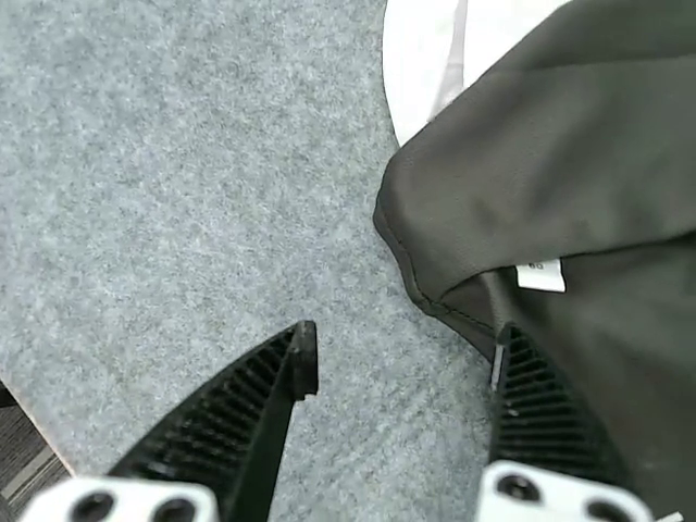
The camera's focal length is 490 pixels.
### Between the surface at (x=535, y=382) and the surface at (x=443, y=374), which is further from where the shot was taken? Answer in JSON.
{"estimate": "surface at (x=443, y=374)"}

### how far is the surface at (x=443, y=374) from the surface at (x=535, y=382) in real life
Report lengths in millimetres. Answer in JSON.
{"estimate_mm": 153}

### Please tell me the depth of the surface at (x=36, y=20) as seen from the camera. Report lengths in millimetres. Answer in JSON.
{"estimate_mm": 309}

